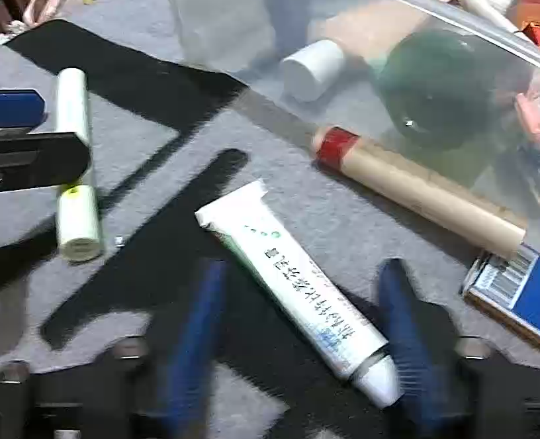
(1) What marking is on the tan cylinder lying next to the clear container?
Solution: It has a red band near one end.
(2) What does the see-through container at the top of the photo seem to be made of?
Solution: Clear plastic
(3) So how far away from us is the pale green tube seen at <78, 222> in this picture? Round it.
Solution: The camera is separated from the pale green tube seen at <78, 222> by 13 cm.
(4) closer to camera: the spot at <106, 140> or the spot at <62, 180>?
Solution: Out of the spot at <106, 140> and the spot at <62, 180>, closest to the camera is the spot at <62, 180>.
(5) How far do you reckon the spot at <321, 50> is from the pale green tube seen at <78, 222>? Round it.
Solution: The Euclidean distance from the spot at <321, 50> to the pale green tube seen at <78, 222> measures 10 cm.
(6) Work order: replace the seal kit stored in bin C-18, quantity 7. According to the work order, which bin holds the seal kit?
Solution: Bin C-18
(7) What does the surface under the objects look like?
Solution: It is a grey, fabric-like surface with bold black shapes on it.
